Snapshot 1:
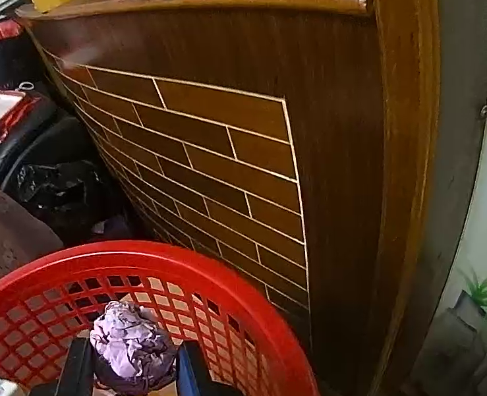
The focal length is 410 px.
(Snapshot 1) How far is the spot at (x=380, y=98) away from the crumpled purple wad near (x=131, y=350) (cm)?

28.0

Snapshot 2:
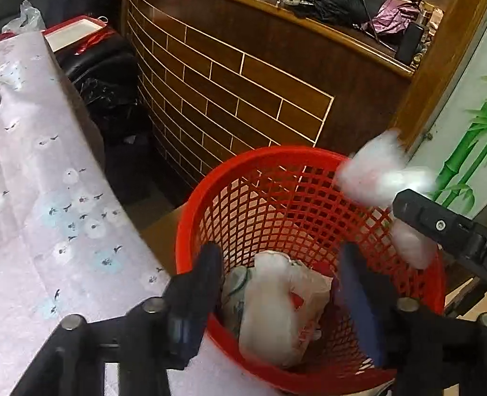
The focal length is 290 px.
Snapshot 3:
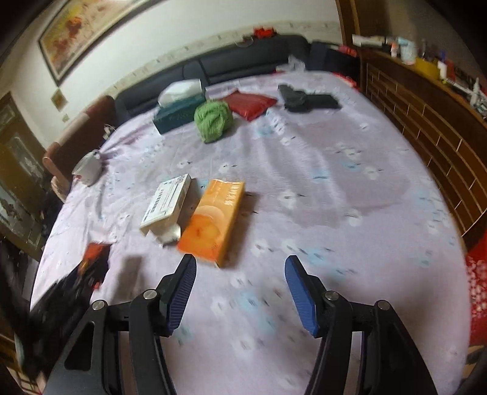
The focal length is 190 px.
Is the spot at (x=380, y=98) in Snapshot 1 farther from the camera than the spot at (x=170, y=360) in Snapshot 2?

Yep

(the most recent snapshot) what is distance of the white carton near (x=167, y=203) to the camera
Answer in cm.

21.7

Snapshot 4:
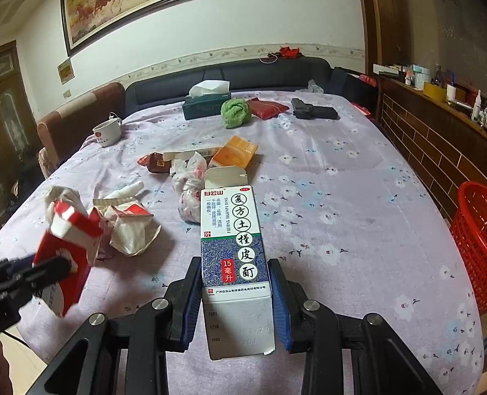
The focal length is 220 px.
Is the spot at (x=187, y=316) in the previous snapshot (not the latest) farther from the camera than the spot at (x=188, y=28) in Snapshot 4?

Nope

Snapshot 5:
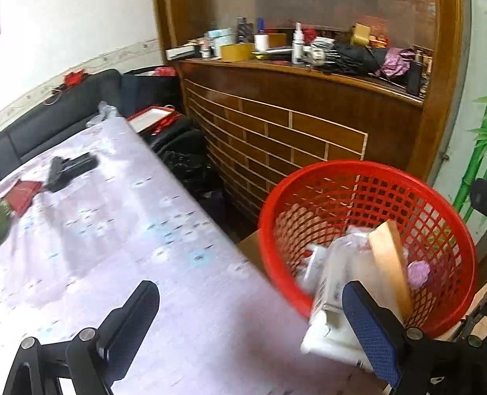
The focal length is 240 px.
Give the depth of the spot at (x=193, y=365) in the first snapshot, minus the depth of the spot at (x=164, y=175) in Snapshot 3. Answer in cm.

-20.6

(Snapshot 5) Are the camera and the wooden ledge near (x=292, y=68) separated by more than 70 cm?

Nope

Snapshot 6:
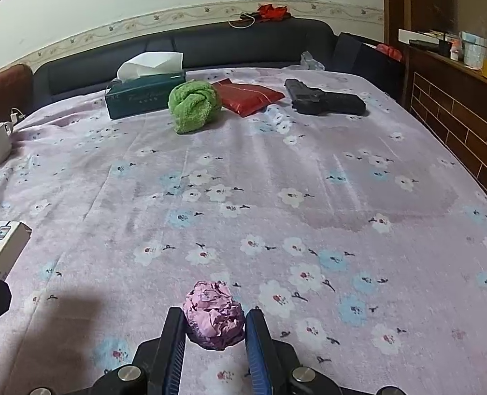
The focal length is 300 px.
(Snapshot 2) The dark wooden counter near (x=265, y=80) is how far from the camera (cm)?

53.7

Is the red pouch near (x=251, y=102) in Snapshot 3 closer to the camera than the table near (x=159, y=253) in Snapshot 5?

Nope

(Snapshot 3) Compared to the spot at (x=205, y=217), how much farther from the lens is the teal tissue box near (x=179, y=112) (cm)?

18.5

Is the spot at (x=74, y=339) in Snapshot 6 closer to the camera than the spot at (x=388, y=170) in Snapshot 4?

Yep

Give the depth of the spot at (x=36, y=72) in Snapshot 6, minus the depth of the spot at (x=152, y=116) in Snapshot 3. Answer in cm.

95.0

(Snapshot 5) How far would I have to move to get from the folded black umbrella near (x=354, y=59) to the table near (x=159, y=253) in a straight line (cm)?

48.2

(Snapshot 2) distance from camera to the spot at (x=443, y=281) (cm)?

18.7

